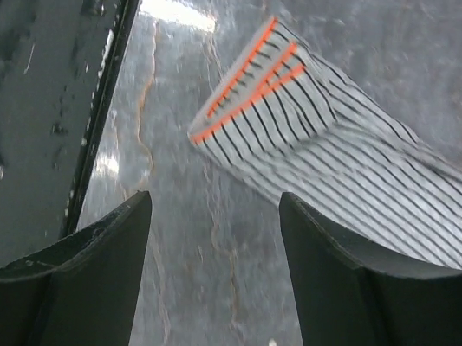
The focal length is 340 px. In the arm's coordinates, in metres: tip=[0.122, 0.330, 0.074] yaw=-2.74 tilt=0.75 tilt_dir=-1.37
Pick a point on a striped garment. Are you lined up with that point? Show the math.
Striped garment: pixel (287, 122)
Where the gripper would land, going straight down: (196, 172)
Offset right in the picture ≈ 0.056 m
Offset up in the picture ≈ 0.032 m
Picture right, in the arm's axes = (cos(yaw), sin(yaw)) = (cos(-2.74), sin(-2.74)) = (-0.920, -0.391)
Picture up, in the arm's axes = (-sin(yaw), cos(yaw)) = (0.391, -0.920)
Move = offset right · picture right + offset up · picture up = 0.056 · (-0.920, -0.391) + 0.032 · (0.391, -0.920) = (-0.039, -0.051) m
Goal = tip + move = (0.122, 0.330) + (-0.039, -0.051) = (0.083, 0.279) m
Distance to move = √((-0.039)² + (-0.051)²) = 0.064 m
Lined up (within 0.02 m)? 0.064 ≥ 0.02, so no
